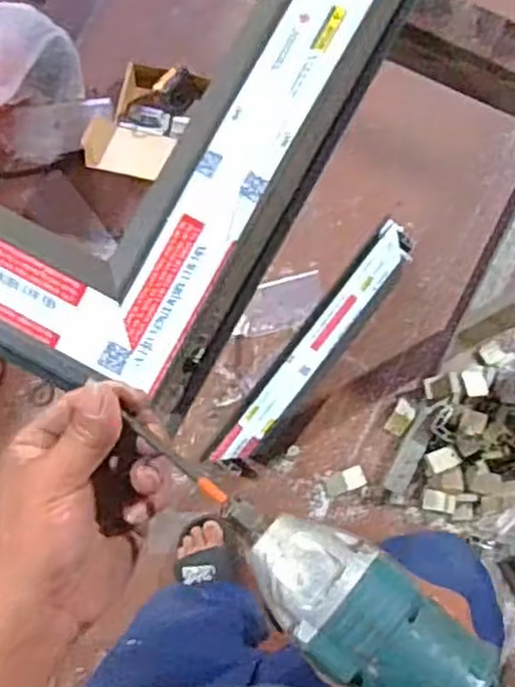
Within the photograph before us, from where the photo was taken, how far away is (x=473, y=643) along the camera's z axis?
32.8 cm

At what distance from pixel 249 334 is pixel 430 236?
373mm

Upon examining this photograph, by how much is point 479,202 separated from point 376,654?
1191 mm

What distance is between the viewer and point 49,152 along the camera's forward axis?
1442 mm

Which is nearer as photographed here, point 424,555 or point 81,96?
point 424,555

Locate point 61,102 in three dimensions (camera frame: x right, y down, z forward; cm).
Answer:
(-35.8, -43.8, 143.6)

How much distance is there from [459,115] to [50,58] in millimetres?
735

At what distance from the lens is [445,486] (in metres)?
1.308

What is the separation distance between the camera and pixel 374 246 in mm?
1371

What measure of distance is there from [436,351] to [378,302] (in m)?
0.137

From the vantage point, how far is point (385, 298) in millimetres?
1387

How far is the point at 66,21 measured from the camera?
1.504 m

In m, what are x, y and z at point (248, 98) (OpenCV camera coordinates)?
(-0.006, -0.160, 0.515)

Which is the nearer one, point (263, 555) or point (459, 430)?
point (263, 555)

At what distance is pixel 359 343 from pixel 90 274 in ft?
3.029

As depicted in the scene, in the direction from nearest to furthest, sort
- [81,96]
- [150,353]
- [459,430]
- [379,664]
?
[379,664]
[150,353]
[459,430]
[81,96]

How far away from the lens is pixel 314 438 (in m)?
1.366

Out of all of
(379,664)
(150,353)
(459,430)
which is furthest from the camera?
(459,430)

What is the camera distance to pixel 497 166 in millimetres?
1385

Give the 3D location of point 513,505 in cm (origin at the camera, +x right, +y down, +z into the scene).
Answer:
(45.3, 28.8, 131.4)

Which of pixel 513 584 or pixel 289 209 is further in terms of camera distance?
pixel 513 584

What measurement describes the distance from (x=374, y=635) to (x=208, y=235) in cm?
28.0

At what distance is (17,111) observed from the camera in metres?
1.429
